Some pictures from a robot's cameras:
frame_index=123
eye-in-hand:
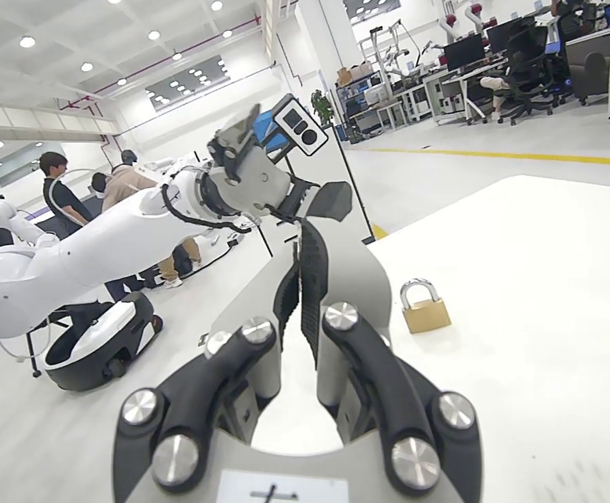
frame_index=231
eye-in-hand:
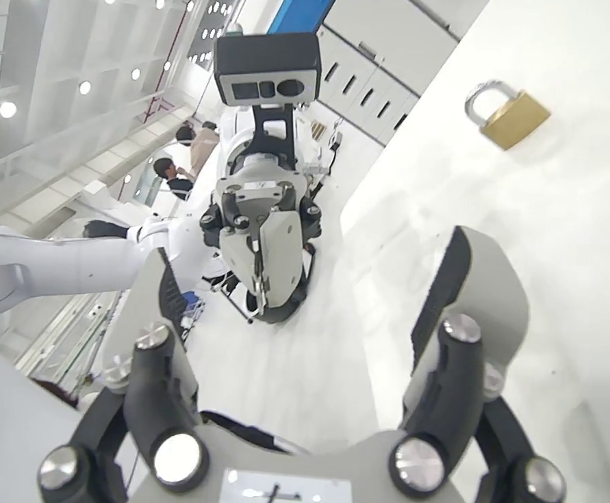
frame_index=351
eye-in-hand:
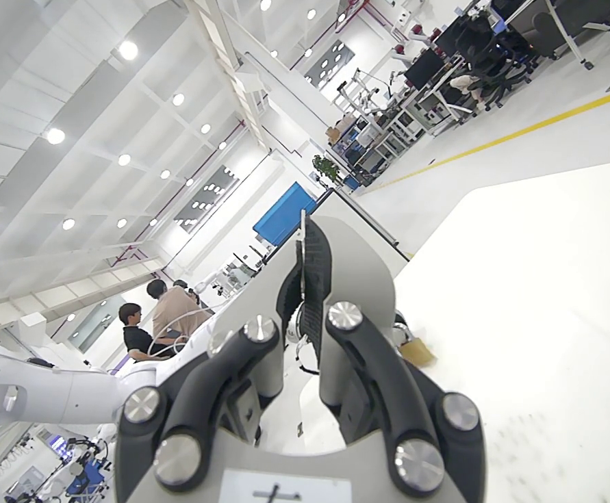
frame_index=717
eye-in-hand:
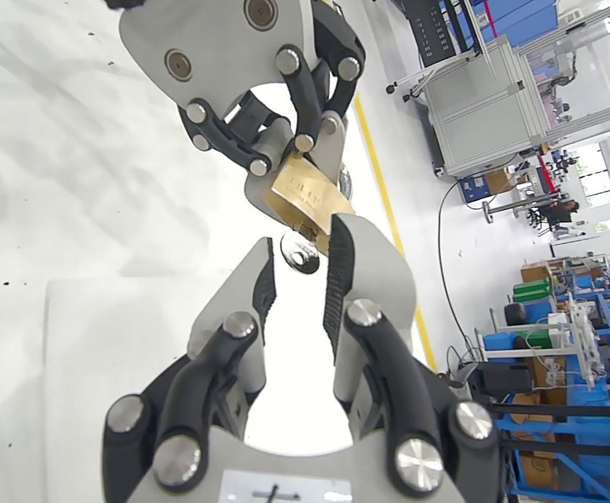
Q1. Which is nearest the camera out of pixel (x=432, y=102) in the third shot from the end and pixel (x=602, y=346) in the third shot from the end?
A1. pixel (x=602, y=346) in the third shot from the end

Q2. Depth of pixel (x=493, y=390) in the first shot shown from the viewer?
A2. 0.27 m

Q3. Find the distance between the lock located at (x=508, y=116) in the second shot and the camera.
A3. 0.27 m

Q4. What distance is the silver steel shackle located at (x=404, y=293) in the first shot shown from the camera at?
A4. 0.36 m

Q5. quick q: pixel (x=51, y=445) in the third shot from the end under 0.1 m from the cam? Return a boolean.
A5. false

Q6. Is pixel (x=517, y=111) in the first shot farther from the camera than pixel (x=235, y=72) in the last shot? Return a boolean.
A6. true

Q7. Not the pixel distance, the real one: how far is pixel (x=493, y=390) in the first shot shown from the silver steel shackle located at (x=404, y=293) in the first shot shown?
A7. 0.12 m

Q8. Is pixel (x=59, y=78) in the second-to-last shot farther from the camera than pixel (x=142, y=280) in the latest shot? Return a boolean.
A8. true

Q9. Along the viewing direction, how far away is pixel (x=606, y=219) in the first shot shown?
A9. 0.39 m

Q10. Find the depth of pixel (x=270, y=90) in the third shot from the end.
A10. 0.21 m

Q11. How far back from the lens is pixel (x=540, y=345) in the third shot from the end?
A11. 0.20 m

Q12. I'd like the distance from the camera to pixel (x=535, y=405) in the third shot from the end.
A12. 0.18 m

